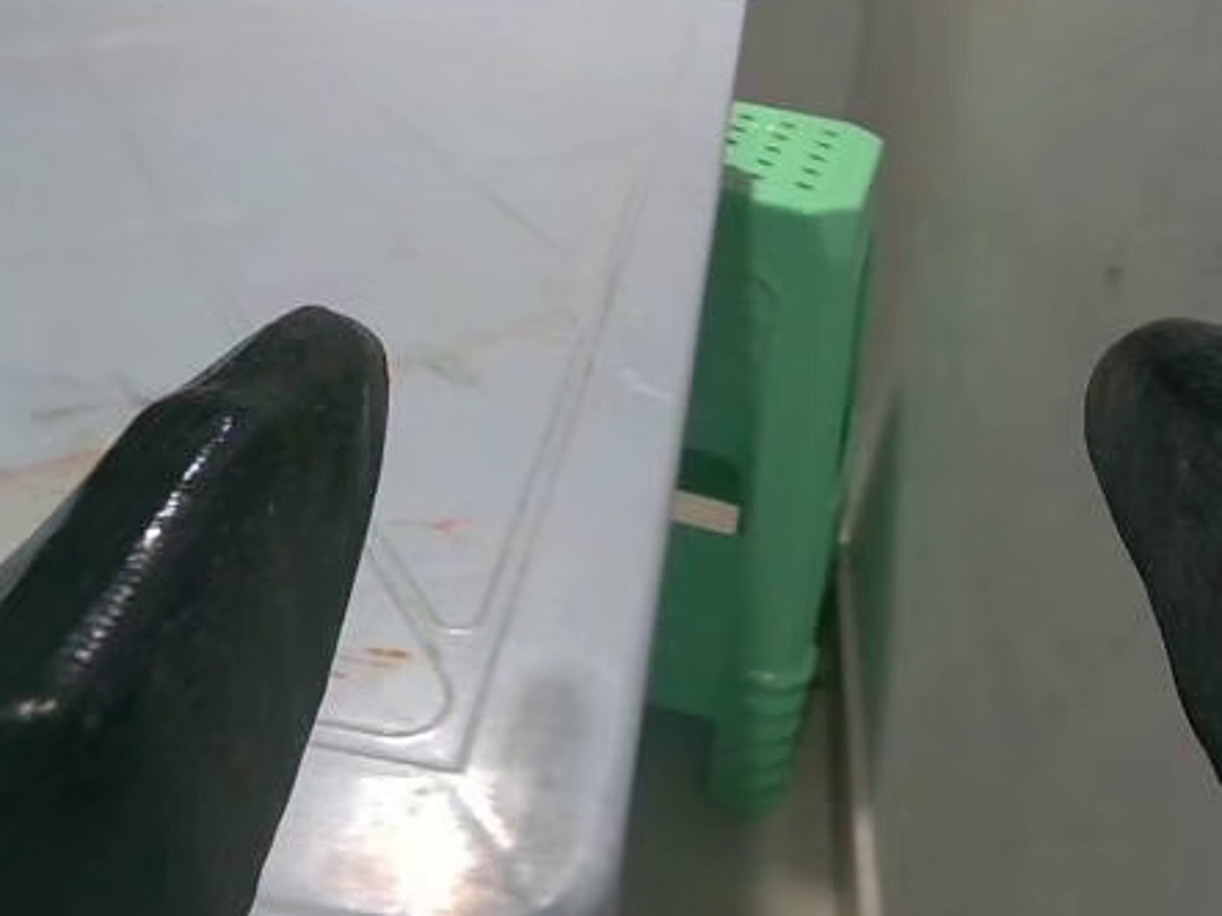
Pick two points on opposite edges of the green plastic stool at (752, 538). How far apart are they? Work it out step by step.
Real span ≈ 64.0 cm
Opposite edges: (714, 797), (815, 118)
Span in pixels = √((815 - 714)² + (797 - 118)²) = 686 px
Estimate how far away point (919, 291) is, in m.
1.061
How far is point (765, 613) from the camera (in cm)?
99.2
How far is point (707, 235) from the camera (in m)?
0.412
